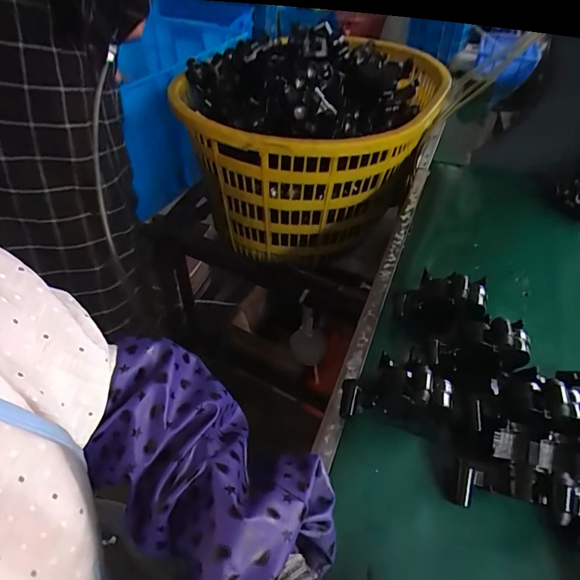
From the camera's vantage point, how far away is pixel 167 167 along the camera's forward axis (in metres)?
1.136

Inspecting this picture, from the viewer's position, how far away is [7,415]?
0.680ft

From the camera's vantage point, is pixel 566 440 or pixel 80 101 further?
pixel 80 101

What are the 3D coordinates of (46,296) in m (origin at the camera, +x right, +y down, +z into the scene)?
(-0.147, 0.004, 0.257)

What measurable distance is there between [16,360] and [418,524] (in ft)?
0.990

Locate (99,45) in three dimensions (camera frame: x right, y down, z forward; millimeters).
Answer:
(-265, -341, 595)

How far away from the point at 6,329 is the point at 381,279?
39.1 centimetres

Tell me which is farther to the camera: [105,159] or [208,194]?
[208,194]

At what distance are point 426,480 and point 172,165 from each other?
3.307 ft

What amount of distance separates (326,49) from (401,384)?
75.0 cm

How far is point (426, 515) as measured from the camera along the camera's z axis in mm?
333

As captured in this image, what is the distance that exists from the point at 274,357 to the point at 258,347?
0.051 meters

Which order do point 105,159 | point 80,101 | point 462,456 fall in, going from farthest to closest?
1. point 105,159
2. point 80,101
3. point 462,456

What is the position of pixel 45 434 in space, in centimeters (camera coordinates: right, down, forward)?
(-12.8, 7.6, 22.4)

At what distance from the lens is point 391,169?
2.511 feet

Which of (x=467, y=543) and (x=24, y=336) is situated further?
(x=467, y=543)

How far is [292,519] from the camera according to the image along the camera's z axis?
0.838 feet

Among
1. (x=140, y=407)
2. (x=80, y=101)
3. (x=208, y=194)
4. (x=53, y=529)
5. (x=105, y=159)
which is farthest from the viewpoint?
(x=208, y=194)

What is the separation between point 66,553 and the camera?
0.726ft

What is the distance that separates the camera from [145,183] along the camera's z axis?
121.7 centimetres

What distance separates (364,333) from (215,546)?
0.270m

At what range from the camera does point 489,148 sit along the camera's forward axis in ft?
2.400

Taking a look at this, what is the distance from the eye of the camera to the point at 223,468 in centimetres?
26.1
